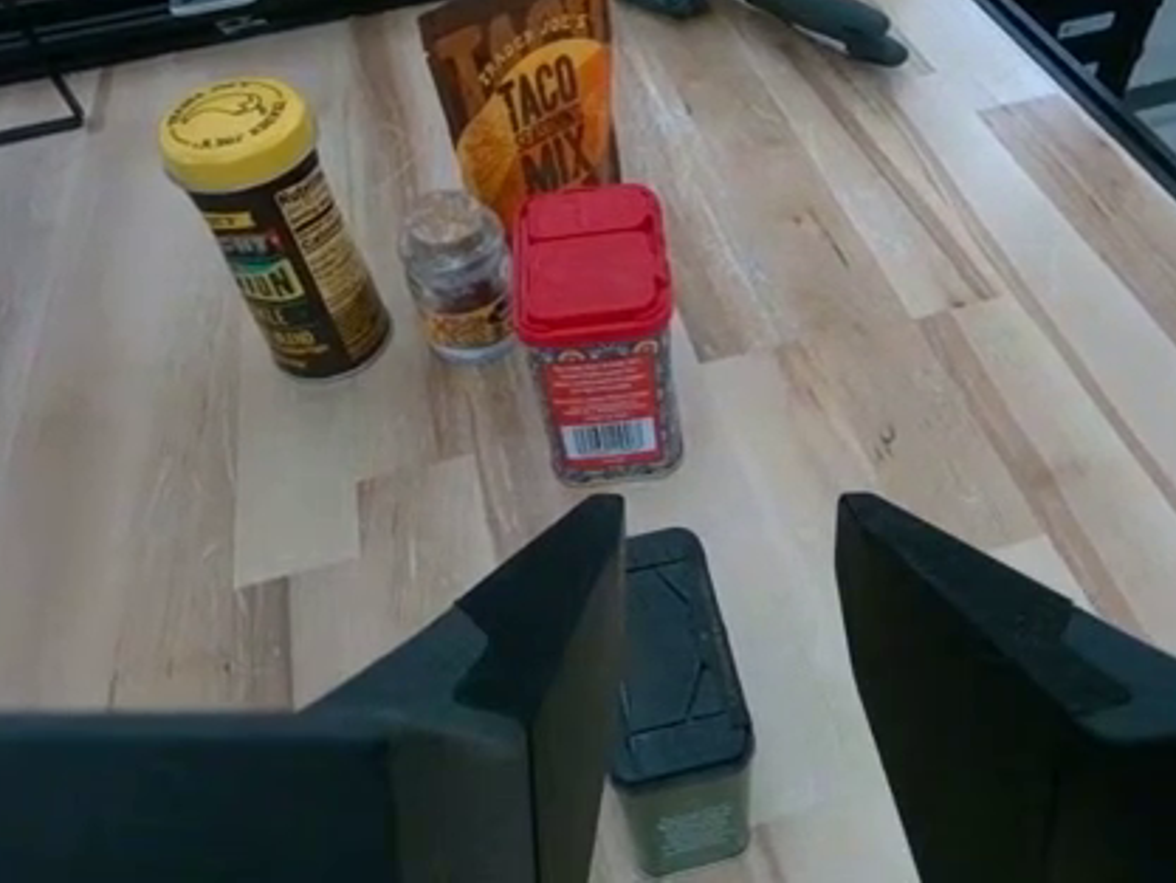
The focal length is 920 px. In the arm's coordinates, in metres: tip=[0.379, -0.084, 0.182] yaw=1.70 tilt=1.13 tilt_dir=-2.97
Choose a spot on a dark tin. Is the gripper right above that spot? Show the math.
Dark tin: pixel (678, 686)
Where the gripper would land: below the image
Gap right in the image ≈ -0.015 m
Gap up in the image ≈ 0.027 m
Image right, in the arm's axes = (cos(yaw), sin(yaw)) = (cos(1.70), sin(1.70)) = (-0.129, 0.992)
Image up, in the arm's axes = (-sin(yaw), cos(yaw)) = (-0.992, -0.129)
Move = gap right × image right + gap up × image up = -0.015 × (-0.129, 0.992) + 0.027 × (-0.992, -0.129) = (-0.025, -0.018) m
Goal = tip + move = (0.379, -0.084) + (-0.025, -0.018) = (0.354, -0.102) m
Distance to move = √((-0.025)² + (-0.018)²) = 0.031 m
Lined up (within 0.02 m)? 0.031 ≥ 0.02, so no
